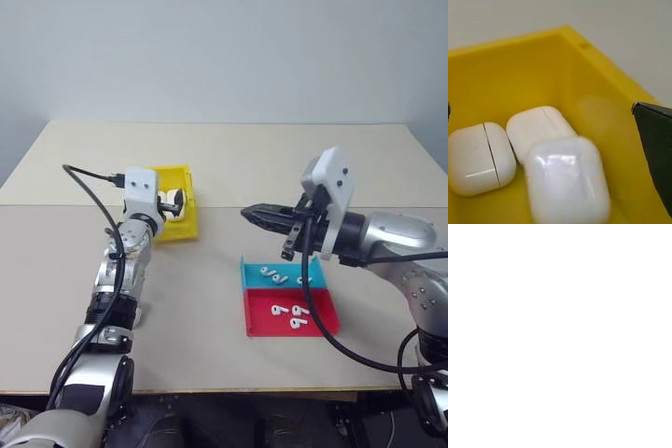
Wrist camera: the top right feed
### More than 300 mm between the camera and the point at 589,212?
no

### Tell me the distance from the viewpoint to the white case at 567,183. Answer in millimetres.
That's 158 mm.

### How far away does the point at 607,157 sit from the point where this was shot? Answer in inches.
The camera is 7.0 in from the point at 607,157.

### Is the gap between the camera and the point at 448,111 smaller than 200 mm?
yes

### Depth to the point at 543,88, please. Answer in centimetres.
The camera is 20.2 cm from the point at 543,88.

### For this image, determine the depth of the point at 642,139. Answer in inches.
Approximately 4.1 in.

